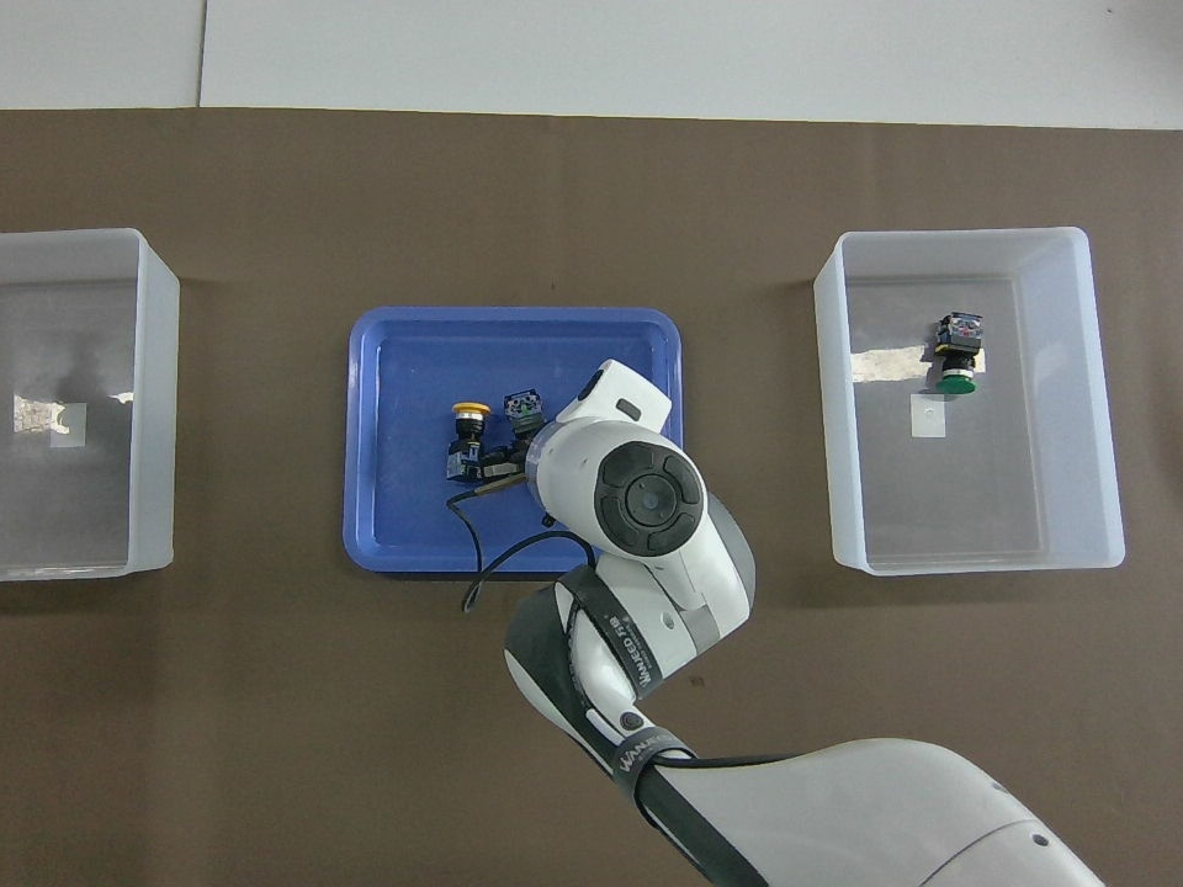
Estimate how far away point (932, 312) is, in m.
0.90
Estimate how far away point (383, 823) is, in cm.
82.5
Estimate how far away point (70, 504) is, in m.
0.86
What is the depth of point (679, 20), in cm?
95.6
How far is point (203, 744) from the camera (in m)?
0.83
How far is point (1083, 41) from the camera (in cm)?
95.5
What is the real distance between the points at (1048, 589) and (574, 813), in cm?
53.0
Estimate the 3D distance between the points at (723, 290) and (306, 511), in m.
0.50
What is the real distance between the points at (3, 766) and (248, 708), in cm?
23.5
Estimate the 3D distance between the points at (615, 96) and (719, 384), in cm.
34.4
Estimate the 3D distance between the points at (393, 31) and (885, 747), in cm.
87.3
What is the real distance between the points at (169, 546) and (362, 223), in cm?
39.1
